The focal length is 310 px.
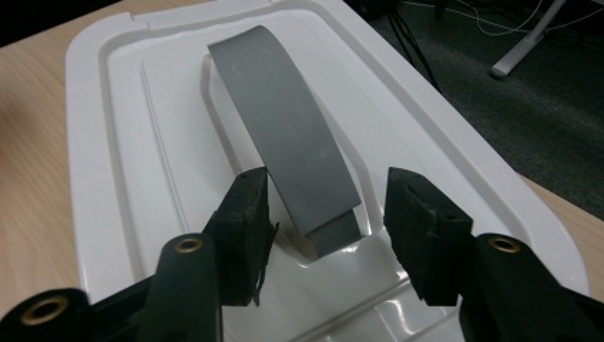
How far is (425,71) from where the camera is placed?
1378 millimetres

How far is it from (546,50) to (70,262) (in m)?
2.011

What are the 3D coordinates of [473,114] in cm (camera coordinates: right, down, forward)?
(70.1, -22.8, 125.4)

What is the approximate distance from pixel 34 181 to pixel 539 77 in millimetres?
1797

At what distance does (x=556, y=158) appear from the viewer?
1151mm

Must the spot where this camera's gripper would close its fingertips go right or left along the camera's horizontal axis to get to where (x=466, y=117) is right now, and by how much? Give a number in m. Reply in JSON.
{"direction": "right", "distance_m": 0.659}

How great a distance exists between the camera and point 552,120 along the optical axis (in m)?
1.259

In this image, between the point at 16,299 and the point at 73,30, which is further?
the point at 73,30

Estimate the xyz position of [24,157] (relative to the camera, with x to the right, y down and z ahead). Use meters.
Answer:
(-0.253, -0.012, 0.281)

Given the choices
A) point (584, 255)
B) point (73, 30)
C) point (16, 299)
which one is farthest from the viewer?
point (73, 30)

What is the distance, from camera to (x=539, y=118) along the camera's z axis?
1.261 metres

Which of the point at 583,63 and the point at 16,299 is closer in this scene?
the point at 16,299

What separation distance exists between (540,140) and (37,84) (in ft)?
4.906

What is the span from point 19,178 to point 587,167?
156.8 cm

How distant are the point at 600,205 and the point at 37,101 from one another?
149.8 cm

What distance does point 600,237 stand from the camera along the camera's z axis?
0.880 ft

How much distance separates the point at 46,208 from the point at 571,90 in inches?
72.60

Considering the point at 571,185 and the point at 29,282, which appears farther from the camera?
the point at 571,185

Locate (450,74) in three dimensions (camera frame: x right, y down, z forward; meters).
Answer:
(0.670, -0.430, 1.382)

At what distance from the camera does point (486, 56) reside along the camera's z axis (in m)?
1.473

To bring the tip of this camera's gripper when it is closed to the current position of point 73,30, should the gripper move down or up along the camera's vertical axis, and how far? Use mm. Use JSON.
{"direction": "up", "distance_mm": 185}

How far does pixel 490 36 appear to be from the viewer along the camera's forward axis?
1.572m

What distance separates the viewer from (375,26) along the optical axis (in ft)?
5.094

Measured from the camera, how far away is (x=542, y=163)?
1140 mm

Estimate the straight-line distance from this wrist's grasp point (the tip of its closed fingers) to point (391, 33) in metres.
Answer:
1.633

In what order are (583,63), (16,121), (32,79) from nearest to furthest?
1. (16,121)
2. (32,79)
3. (583,63)

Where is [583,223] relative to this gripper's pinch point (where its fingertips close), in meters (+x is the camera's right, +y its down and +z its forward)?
(0.243, 0.040, 0.163)
